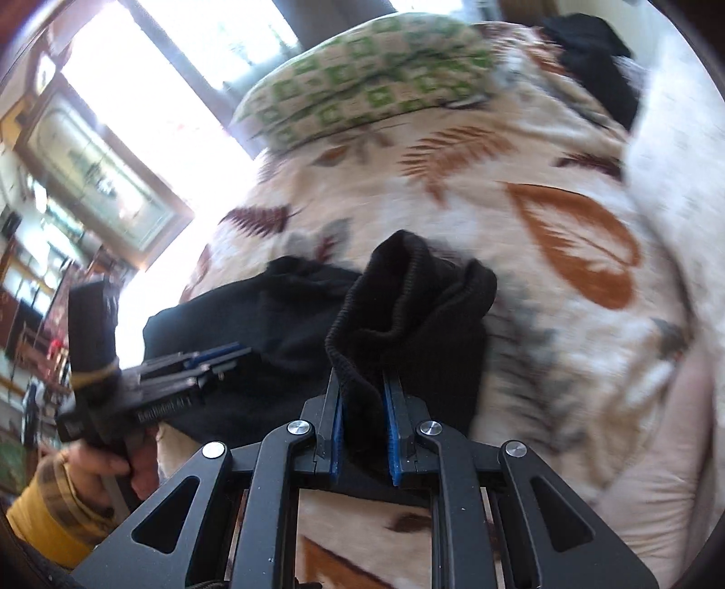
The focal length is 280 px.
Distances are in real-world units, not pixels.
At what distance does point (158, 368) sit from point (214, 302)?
5.36 inches

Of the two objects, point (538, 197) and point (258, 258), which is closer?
point (538, 197)

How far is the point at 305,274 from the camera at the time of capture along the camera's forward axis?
0.28 m

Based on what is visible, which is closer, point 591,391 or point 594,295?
point 591,391

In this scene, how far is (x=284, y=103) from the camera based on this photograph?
36.5 centimetres

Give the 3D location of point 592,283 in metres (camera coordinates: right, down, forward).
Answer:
(0.191, -0.015, 0.169)

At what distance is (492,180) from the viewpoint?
25.5cm

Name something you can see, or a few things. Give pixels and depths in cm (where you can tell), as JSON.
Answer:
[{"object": "pants", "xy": [408, 308], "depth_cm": 11.6}, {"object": "white floral duvet", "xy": [680, 181]}]

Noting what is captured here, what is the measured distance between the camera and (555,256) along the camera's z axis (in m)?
0.19

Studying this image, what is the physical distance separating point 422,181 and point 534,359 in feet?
0.73

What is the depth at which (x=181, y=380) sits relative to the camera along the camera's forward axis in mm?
150

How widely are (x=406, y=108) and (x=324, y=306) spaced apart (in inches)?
14.38

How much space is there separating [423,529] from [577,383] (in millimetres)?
148

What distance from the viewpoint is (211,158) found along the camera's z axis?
1.52 m

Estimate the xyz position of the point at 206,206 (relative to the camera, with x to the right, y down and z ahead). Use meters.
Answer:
(-1.150, -0.715, 1.775)

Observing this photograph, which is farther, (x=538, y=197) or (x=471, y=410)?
(x=538, y=197)

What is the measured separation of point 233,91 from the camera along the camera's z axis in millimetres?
964

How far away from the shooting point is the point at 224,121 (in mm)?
1117
